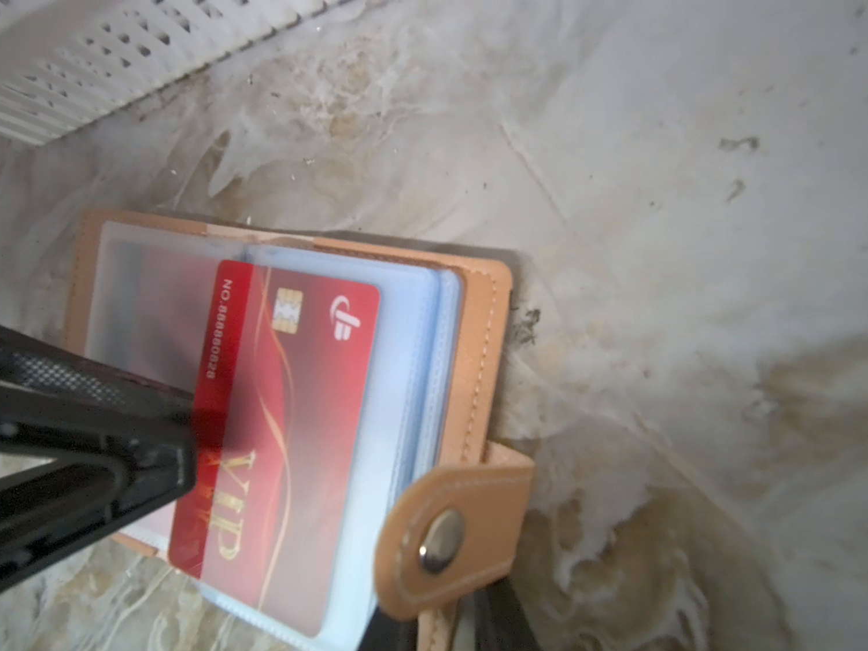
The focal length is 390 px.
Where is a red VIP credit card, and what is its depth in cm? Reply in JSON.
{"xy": [291, 324], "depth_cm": 10.4}
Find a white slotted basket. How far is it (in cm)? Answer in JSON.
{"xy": [44, 68], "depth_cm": 12.0}
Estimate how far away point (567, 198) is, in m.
0.095
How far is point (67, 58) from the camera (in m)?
0.118
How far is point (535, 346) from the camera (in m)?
0.095
